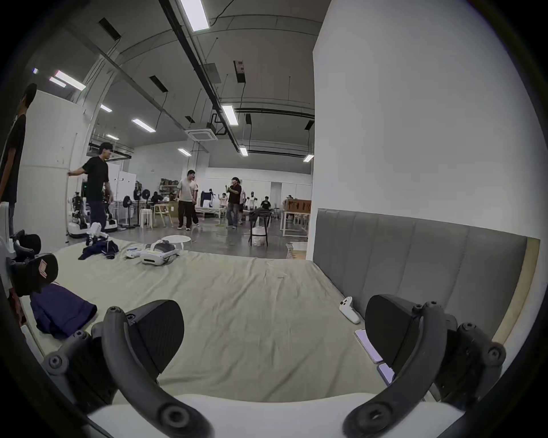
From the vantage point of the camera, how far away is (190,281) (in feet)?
2.121

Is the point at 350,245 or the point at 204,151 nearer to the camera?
the point at 350,245

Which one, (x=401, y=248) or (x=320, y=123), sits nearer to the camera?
(x=401, y=248)

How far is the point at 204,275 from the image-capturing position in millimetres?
729

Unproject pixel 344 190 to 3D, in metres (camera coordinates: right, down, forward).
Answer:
(0.389, -0.157, 0.828)

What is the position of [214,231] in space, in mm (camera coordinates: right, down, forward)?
(-1658, 347, 4345)

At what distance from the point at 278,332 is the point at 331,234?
0.584 meters

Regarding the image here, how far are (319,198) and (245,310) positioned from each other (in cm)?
105.3

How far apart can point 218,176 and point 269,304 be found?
24.621 ft

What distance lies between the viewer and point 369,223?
1.698 feet

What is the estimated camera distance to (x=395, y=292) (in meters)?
0.340

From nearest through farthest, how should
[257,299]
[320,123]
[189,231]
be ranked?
[257,299] < [320,123] < [189,231]

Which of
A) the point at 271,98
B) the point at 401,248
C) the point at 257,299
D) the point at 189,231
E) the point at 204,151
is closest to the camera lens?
the point at 401,248

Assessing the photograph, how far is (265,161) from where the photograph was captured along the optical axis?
7466mm

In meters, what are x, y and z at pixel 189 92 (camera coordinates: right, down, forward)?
(-3.250, -4.906, 4.450)

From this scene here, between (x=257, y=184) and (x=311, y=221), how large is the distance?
6.044m

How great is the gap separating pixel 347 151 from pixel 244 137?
824.3cm

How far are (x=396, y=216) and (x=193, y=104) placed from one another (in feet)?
25.541

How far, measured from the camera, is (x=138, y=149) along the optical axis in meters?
6.477

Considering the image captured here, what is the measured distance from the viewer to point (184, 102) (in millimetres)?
4970

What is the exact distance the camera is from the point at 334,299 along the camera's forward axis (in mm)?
604

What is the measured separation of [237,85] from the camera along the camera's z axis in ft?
14.548
